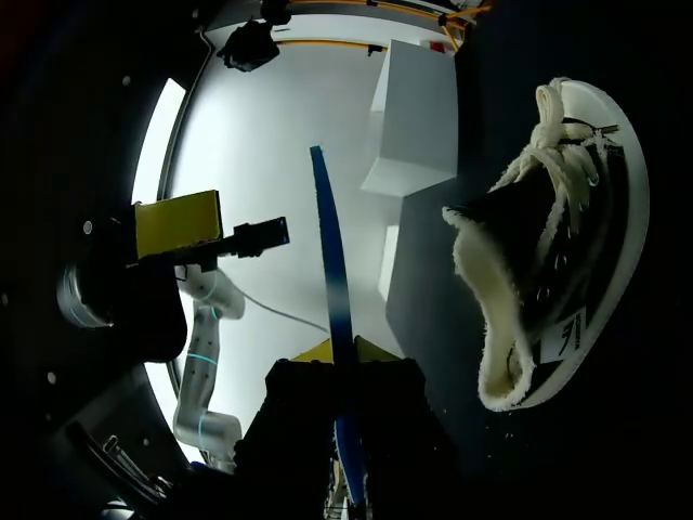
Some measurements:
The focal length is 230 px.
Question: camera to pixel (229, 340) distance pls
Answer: 5 ft

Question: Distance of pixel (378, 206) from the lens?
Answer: 5 ft

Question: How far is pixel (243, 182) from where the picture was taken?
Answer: 5 ft

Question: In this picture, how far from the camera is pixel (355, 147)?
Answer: 5 ft

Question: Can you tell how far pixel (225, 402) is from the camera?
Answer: 5 ft

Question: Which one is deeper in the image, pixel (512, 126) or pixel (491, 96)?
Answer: pixel (491, 96)

